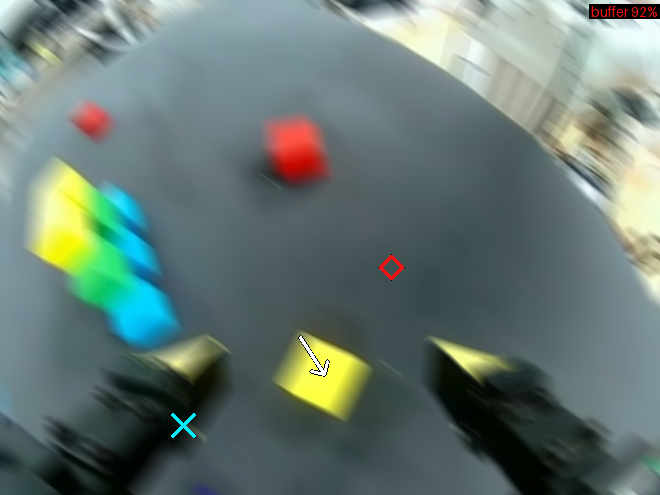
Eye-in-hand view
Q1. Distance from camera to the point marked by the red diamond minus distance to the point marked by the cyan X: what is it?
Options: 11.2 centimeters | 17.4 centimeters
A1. 11.2 centimeters

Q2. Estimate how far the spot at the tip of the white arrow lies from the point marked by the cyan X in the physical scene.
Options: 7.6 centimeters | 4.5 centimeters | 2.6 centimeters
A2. 7.6 centimeters

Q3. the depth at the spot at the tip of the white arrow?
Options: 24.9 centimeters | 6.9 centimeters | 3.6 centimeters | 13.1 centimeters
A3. 13.1 centimeters

